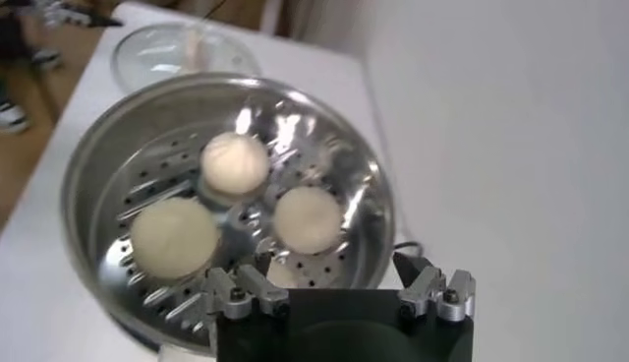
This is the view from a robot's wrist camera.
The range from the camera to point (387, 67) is 788 millimeters.
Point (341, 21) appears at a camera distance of 1185 millimeters.
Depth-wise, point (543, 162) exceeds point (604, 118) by 56 millimeters.
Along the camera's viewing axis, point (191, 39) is 671 millimeters out.
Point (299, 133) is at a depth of 423 millimeters.
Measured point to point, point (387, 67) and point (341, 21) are 513 millimeters apart.
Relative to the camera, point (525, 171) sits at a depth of 383 millimeters.
